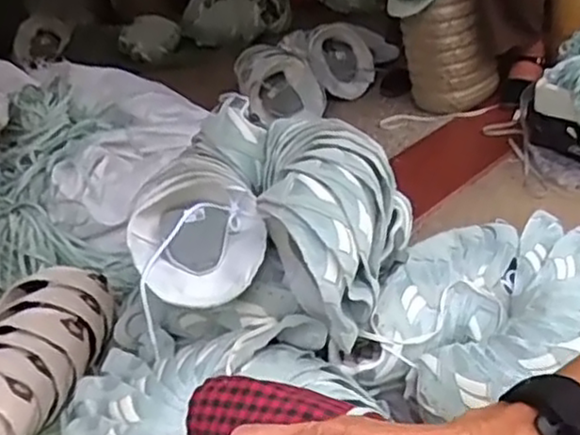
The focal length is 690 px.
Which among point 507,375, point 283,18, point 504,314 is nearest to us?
point 507,375

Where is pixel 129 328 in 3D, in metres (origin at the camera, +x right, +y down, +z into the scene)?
(-0.232, 0.166, 1.071)

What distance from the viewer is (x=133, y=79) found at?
1491 mm

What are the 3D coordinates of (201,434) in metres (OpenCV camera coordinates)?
(-0.055, 0.139, 0.449)

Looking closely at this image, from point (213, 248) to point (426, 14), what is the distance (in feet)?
2.734

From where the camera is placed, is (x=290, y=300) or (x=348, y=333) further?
(x=290, y=300)

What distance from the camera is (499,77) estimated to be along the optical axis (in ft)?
5.116

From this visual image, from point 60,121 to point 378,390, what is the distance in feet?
2.801

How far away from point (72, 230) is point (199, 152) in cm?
33.1

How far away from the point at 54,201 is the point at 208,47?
118.8 centimetres

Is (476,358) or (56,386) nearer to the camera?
(476,358)

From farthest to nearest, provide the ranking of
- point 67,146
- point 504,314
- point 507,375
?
1. point 67,146
2. point 504,314
3. point 507,375

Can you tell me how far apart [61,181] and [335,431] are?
102.6 centimetres

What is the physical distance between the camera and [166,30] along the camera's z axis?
2298mm

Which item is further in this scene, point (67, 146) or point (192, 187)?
point (67, 146)

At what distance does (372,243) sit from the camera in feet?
2.768

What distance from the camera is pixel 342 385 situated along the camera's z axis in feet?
2.760

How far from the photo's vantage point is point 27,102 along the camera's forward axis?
142.6 centimetres

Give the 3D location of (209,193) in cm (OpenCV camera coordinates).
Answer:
(-10.0, -3.0, 93.5)

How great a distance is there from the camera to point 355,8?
7.593 feet

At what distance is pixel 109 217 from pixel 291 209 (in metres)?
0.550

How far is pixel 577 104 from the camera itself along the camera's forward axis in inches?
48.00

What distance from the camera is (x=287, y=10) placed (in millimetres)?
2294
